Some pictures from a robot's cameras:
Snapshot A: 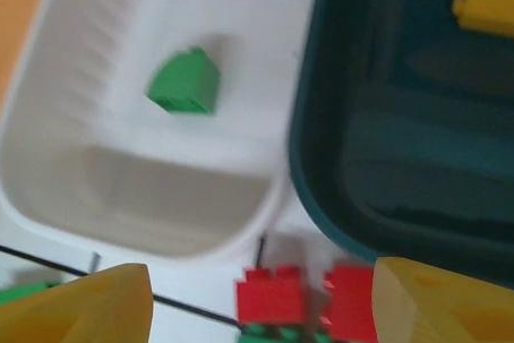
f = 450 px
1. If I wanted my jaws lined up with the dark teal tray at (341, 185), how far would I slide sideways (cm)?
Estimate: 4.6 cm right.
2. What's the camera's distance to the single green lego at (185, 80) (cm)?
Looks like 25.3 cm.
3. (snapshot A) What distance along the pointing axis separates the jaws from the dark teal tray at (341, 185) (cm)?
Roughly 12.9 cm.
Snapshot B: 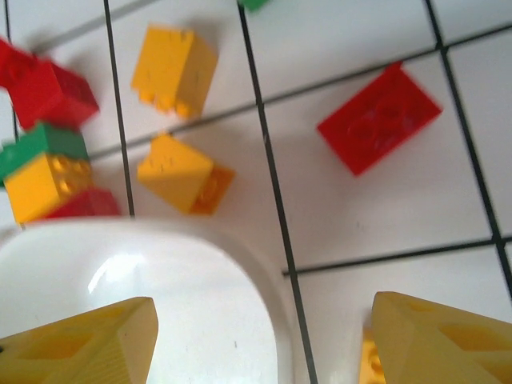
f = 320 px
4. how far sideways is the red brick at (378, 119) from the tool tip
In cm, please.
5.4 cm right.
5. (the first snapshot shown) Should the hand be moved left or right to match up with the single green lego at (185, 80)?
The single green lego at (185, 80)? left.
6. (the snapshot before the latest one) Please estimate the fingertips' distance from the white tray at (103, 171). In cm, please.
I estimate 21.5 cm.
